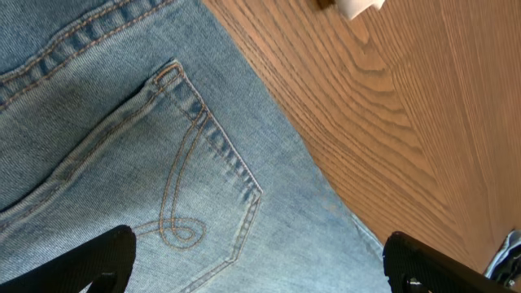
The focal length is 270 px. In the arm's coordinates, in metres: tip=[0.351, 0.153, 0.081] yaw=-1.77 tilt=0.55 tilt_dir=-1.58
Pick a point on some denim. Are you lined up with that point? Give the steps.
Denim: at (152, 146)
Going straight down, the gripper lands at: (185, 156)
Offset right in the image ≈ -0.019 m
Offset up in the image ≈ 0.010 m
Image right, in the arm's axes = (cos(yaw), sin(yaw)) = (cos(-1.77), sin(-1.77)) = (-0.198, -0.980)
Image up, in the arm's axes = (-sin(yaw), cos(yaw)) = (0.980, -0.198)
Move = offset right × image right + offset up × image up = -0.019 × (-0.198, -0.980) + 0.010 × (0.980, -0.198) = (0.014, 0.017) m
Goal = tip + move = (0.351, 0.153) + (0.014, 0.017) = (0.365, 0.170) m
Distance to move = √(0.014² + 0.017²) = 0.022 m
Lined up (within 0.02 m)? 0.022 ≥ 0.02, so no
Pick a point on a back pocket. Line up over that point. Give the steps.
Back pocket: at (155, 176)
Going straight down, the gripper lands at: (185, 156)
Offset right in the image ≈ -0.020 m
Offset up in the image ≈ -0.009 m
Image right, in the arm's axes = (cos(yaw), sin(yaw)) = (cos(-1.77), sin(-1.77)) = (-0.198, -0.980)
Image up, in the arm's axes = (-sin(yaw), cos(yaw)) = (0.980, -0.198)
Move = offset right × image right + offset up × image up = -0.020 × (-0.198, -0.980) + (-0.009) × (0.980, -0.198) = (-0.005, 0.021) m
Goal = tip + move = (0.351, 0.153) + (-0.005, 0.021) = (0.346, 0.174) m
Distance to move = √((-0.005)² + 0.021²) = 0.022 m
Lined up before the move (within 0.02 m)? 0.022 ≥ 0.02, so no
